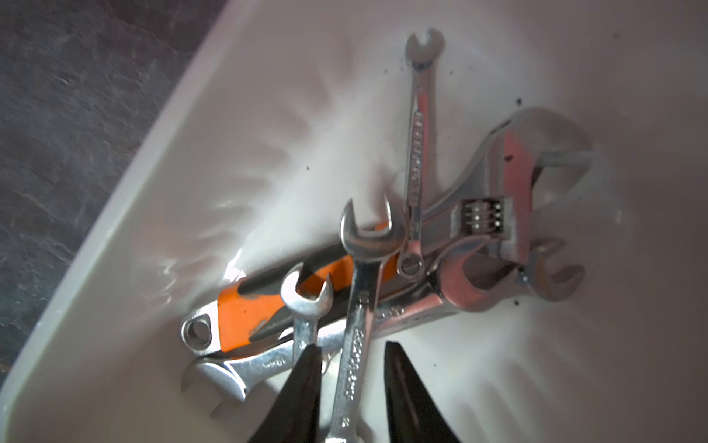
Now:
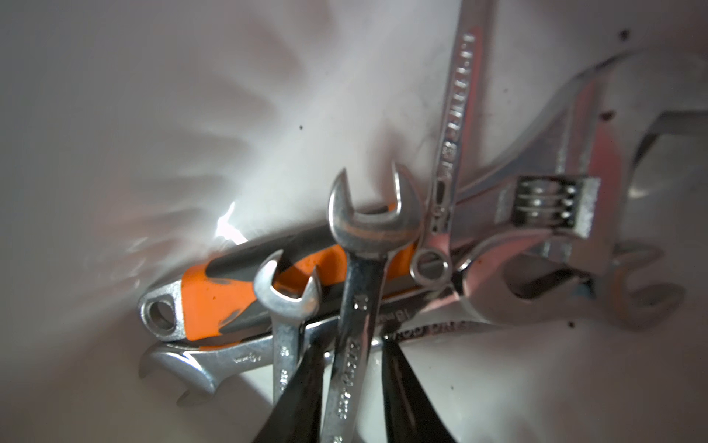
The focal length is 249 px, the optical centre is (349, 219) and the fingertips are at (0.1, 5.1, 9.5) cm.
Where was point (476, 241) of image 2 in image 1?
[441, 248]
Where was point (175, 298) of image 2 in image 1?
[211, 316]
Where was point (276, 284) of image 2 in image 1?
[298, 290]
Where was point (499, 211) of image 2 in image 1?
[452, 225]
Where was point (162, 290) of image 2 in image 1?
[200, 311]
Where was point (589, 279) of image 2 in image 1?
[521, 268]
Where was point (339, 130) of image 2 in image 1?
[336, 169]
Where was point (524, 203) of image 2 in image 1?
[468, 219]
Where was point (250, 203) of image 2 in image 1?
[270, 227]
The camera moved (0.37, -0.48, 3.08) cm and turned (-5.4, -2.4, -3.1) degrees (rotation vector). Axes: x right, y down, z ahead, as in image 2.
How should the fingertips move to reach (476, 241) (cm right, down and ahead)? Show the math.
Match in image 1: (441, 248)
Lens distortion: small
With the camera's turn undone = (441, 248) rotated by (5.4, 2.4, 3.1) degrees = (451, 230)
Shift in x = 451 - 476 = -25 px
Pixels from centre = 451 - 349 = 102 px
Depth = (focal length * move right - pixels from centre * move ahead) / shift = (249 * 0.37 - 102 * 3.08) / (-25) = (92.13 - 314.16) / (-25) = -222.03 / (-25) = 8.9 cm
Right of the camera = (x - centre x) * depth / focal length = (476 - 349) * 8.9 / 249 = 4.5 cm
Down from the camera = (y - centre y) * depth / focal length = (241 - 219) * 8.9 / 249 = 0.8 cm
From the fingertips = (right, down, depth) - fingertips = (4.5, 0.8, 8.9) - (0.1, 5.1, 9.5) = (4.4, -4.3, -0.6) cm
If I closed now, would that point be between the fingertips? no
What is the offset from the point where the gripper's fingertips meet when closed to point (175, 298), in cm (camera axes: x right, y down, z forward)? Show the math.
Match in image 1: (211, 316)
Lens distortion: small
With the camera's turn undone = (211, 316) rotated by (5.4, 2.4, 3.1) degrees = (224, 281)
Shift in x = 224 - 175 = 49 px
Pixels from centre = 224 - 349 = -125 px
Depth = (focal length * move right - pixels from centre * move ahead) / shift = (249 * 0.37 - (-125) * 3.08) / 49 = (92.13 - (-385)) / 49 = 477.13 / 49 = 9.7 cm
Right of the camera ~ -6.8 cm
Down from the camera ~ 2.9 cm
From the fingertips = (right, down, depth) - fingertips = (-6.8, 2.9, 9.7) - (0.1, 5.1, 9.5) = (-6.9, -2.2, 0.2) cm
If I closed now, would that point be between the fingertips? no
